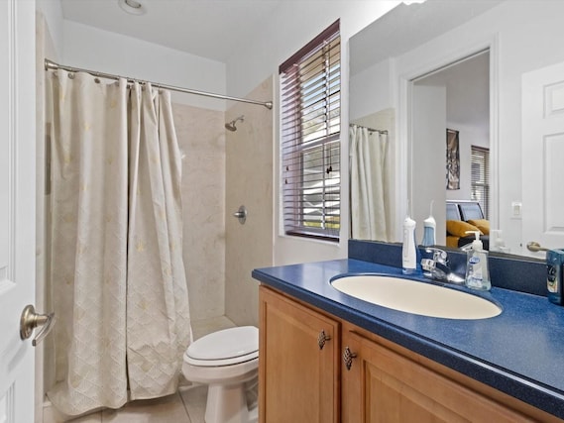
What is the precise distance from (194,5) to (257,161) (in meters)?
1.14

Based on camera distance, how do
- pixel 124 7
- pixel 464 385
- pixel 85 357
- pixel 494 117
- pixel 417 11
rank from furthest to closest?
pixel 124 7
pixel 85 357
pixel 417 11
pixel 494 117
pixel 464 385

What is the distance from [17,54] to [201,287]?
8.16 ft

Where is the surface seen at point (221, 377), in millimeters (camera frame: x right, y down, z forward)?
(-287, 792, 1471)

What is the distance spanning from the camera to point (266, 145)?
7.37ft

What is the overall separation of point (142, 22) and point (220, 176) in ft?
4.43

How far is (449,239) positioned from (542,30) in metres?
0.69

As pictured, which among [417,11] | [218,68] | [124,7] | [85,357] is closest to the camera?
[417,11]

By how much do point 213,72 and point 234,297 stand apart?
84.1 inches

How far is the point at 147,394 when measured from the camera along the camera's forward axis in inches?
69.1

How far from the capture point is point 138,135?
1.82 metres

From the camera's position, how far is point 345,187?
60.8 inches

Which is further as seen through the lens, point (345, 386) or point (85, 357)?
point (85, 357)

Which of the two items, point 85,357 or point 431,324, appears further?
point 85,357

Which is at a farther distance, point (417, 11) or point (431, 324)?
point (417, 11)

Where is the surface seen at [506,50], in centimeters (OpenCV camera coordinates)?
(69, -50, 94)

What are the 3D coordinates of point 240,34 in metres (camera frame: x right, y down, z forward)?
(-0.33, -1.41, 2.46)

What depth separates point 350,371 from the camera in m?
0.77

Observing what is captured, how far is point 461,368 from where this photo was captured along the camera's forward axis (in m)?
0.52

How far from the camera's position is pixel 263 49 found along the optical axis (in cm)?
231

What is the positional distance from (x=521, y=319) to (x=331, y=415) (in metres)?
0.52

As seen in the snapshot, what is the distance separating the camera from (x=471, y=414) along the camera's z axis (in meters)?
0.52

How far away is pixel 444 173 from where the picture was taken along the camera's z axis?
3.79ft
